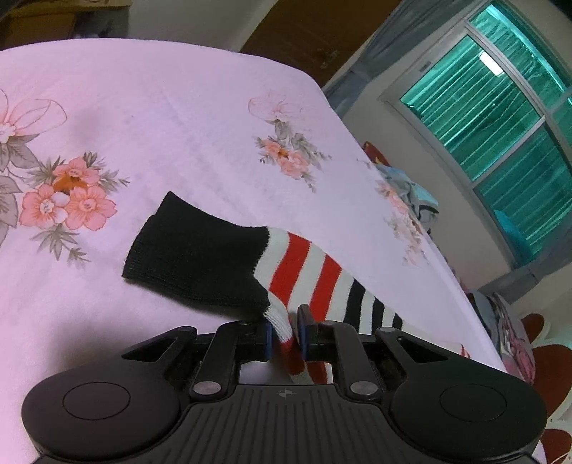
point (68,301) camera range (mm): 72
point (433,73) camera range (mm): 1332
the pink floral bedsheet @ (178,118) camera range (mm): 169
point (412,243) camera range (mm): 350
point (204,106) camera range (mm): 198
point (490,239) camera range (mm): 1491
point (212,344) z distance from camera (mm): 82
